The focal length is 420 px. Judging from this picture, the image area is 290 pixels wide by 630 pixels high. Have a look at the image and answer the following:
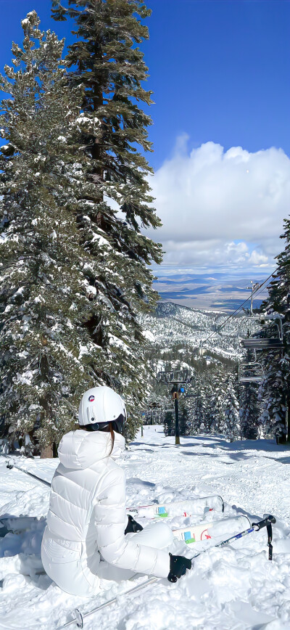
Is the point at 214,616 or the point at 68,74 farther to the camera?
the point at 68,74

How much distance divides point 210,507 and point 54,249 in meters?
9.05

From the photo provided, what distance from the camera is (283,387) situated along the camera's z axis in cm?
2609

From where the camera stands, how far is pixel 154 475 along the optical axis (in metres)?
11.1

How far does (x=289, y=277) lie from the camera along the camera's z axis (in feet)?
76.8

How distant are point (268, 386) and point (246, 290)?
1056 centimetres

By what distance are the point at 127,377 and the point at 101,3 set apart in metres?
12.4

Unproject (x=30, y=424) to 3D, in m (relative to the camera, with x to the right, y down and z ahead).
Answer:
(-3.22, 3.08, 11.84)

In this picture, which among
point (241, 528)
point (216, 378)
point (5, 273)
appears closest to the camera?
point (241, 528)

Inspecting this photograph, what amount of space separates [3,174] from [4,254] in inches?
119

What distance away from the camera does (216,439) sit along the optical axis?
105ft

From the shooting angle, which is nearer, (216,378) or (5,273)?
(5,273)

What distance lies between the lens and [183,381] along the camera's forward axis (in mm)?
24203

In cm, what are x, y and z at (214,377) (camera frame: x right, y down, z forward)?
(1067, 946, 6444)

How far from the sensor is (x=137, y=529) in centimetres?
464

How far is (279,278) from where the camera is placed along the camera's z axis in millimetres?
25797

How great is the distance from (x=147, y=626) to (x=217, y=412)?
5912 cm

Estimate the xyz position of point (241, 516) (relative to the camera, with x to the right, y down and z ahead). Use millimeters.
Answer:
(1285, 2670, 5605)

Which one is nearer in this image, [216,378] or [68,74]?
[68,74]

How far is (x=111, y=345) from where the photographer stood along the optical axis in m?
13.3

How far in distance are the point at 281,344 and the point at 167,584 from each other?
1341 cm

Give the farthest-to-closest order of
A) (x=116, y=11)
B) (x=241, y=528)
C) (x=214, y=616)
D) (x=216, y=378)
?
(x=216, y=378), (x=116, y=11), (x=241, y=528), (x=214, y=616)

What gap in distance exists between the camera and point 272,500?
8656 millimetres
